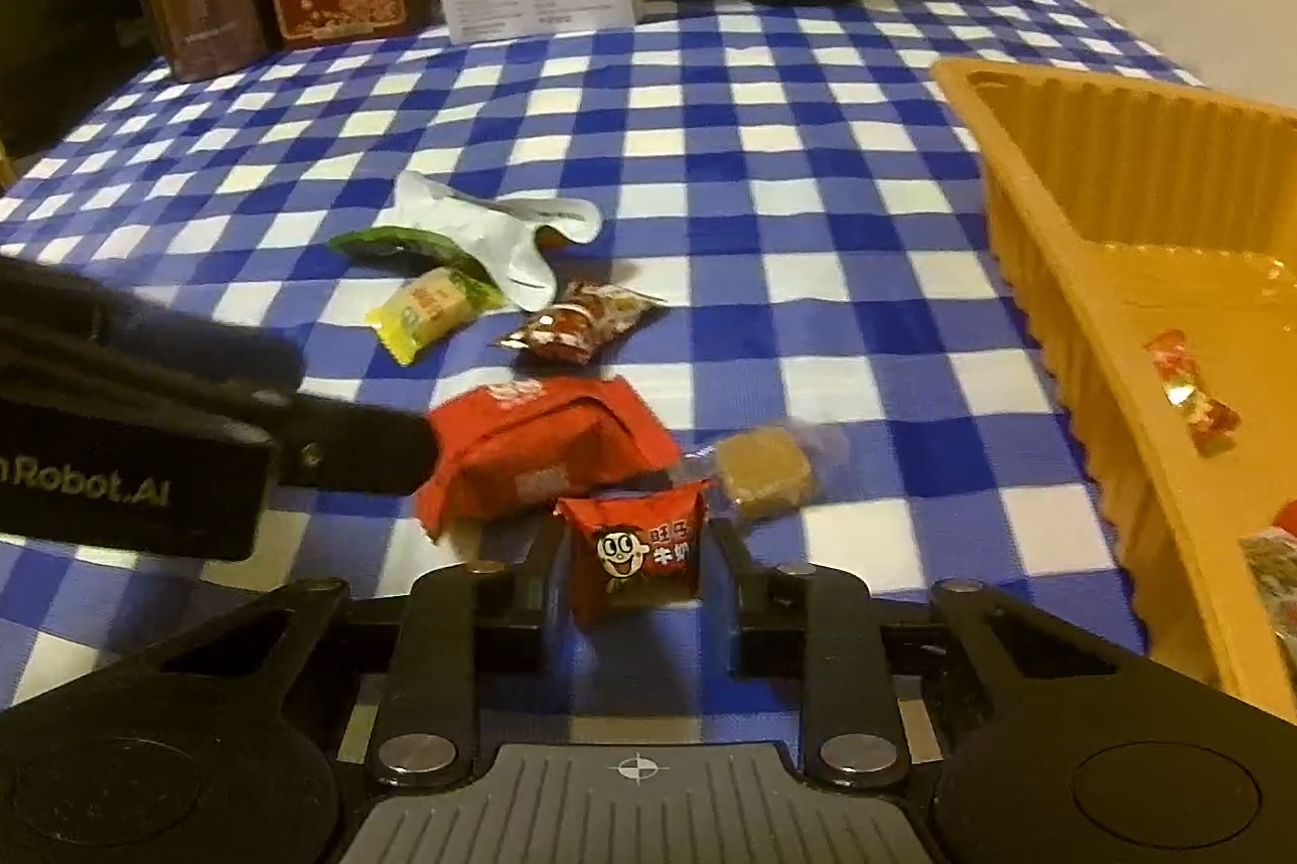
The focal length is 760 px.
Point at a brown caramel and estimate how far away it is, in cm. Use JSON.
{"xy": [765, 460], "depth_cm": 18.8}
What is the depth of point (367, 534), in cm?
19.3
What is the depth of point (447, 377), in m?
0.237
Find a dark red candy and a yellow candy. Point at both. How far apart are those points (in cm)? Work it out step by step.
Dark red candy: pixel (584, 318), depth ≈ 23.1 cm
Yellow candy: pixel (428, 308), depth ≈ 25.1 cm
Gap across the image ≈ 5.5 cm
Depth gap = 25.1 - 23.1 = 2.0 cm
Distance = sqrt(gap across the image^2 + depth gap^2) = sqrt(5.5^2 + 2.0^2) = 5.9 cm
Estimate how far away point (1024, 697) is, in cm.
6.1
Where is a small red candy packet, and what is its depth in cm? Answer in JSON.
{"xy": [636, 548], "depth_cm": 13.6}
